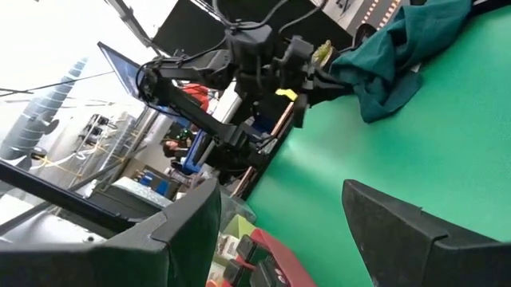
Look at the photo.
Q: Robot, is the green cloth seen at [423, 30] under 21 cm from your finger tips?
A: No
